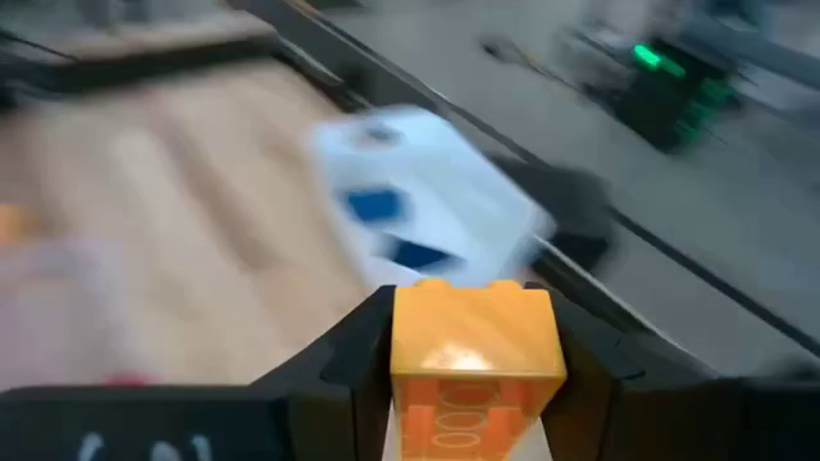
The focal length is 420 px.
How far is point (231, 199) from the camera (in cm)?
42.9
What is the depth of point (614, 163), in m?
2.29
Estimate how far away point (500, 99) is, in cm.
266.7
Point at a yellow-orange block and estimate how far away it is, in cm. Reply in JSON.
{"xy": [477, 357], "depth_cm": 7.5}
